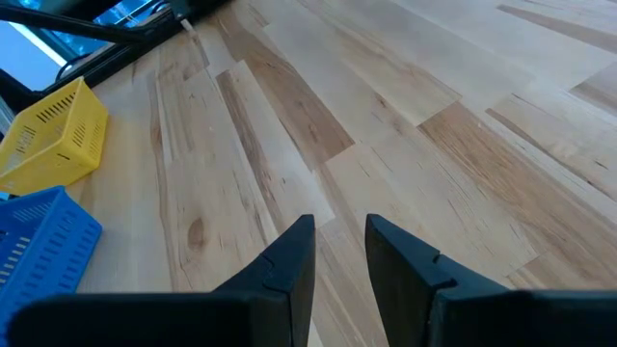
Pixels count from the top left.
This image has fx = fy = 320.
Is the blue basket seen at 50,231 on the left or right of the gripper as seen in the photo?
Left, judging by the image.

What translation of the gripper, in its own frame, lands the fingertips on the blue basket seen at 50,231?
The gripper should go 23.2 centimetres left, 8.2 centimetres down and 13.1 centimetres forward.

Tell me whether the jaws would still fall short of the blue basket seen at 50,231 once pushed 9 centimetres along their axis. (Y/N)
Y

